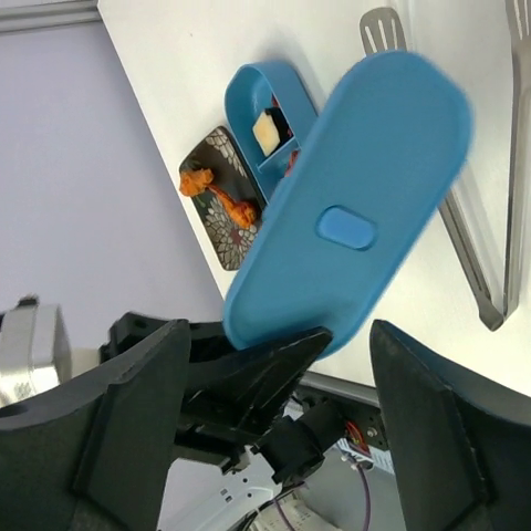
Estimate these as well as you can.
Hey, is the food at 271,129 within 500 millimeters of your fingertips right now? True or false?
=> true
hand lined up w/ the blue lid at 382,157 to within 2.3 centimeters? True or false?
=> false
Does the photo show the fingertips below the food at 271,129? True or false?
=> true
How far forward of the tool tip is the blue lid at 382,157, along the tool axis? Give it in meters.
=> 0.110
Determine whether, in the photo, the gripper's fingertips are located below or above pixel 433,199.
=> below
